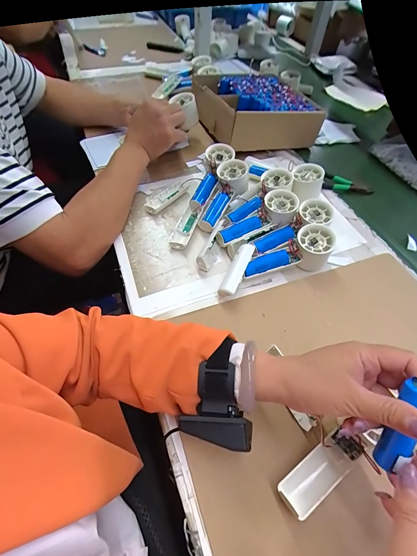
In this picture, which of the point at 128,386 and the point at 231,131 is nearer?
the point at 128,386

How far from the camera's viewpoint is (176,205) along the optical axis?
539 millimetres

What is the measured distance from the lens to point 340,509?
0.908ft

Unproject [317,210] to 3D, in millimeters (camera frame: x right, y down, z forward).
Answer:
(182, -113, 470)

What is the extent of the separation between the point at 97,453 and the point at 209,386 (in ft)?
0.358

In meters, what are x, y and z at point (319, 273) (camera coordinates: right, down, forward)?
(0.176, -0.007, 0.447)

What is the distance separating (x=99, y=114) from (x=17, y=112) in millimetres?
166

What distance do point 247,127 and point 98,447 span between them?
59.0 centimetres

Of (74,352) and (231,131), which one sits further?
(231,131)

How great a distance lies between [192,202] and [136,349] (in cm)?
31.0

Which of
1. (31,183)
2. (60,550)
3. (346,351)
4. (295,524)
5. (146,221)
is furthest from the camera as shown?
(146,221)

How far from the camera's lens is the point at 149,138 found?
521 mm

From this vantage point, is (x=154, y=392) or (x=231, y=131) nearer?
(x=154, y=392)

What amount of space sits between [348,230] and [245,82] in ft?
1.486

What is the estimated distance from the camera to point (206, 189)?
0.530 m

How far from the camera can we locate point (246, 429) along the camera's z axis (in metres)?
0.266

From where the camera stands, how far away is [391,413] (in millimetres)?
205

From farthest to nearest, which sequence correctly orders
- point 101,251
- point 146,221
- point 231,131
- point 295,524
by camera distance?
point 231,131
point 146,221
point 101,251
point 295,524

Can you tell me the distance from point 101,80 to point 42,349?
83.0 cm

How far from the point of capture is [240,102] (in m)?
0.640

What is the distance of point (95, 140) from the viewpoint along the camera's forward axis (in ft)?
2.182

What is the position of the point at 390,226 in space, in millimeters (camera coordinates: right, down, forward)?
(357, -102, 553)

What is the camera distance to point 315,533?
0.884 feet
